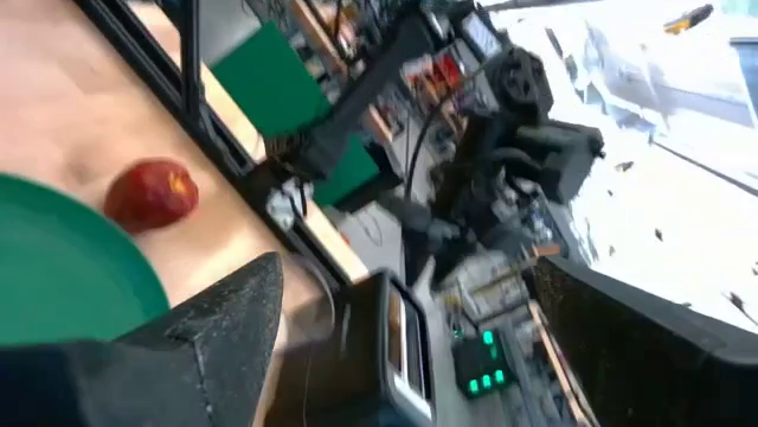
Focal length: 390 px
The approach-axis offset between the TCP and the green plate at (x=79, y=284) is 7 in.
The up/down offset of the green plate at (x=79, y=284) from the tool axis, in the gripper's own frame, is 4 in down.
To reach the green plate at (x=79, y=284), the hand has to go left.
